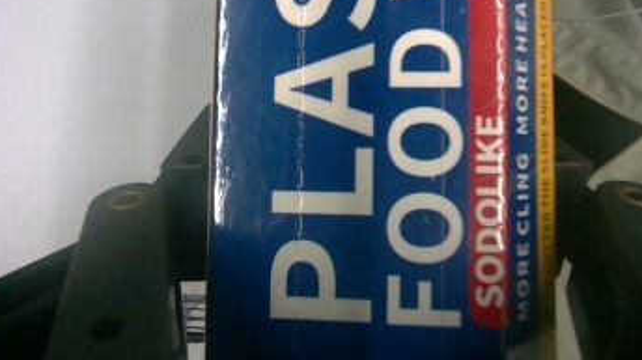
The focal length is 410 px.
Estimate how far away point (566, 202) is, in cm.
7.8
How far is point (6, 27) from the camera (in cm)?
25.1
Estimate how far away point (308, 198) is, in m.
0.07
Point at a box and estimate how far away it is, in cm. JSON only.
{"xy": [372, 144], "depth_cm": 7.3}
